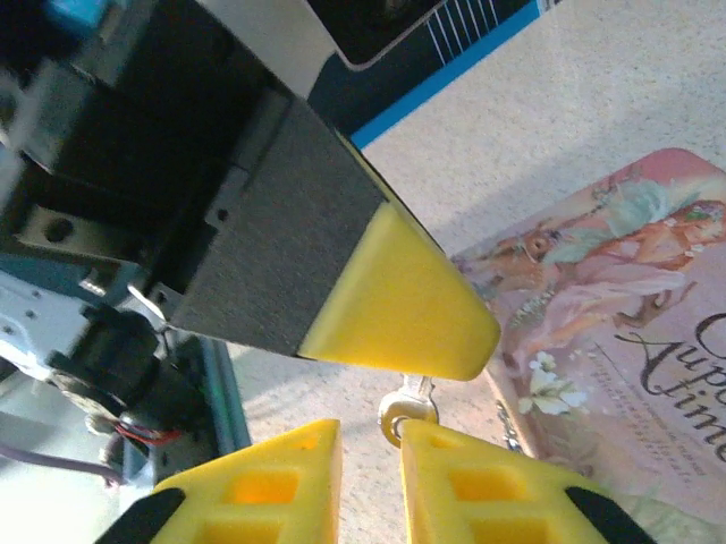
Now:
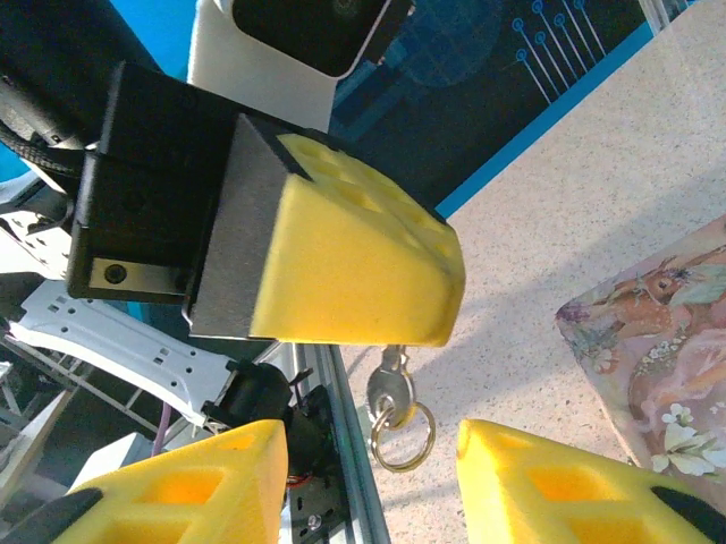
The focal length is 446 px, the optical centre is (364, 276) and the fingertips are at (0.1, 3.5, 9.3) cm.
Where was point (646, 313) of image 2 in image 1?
[522, 269]
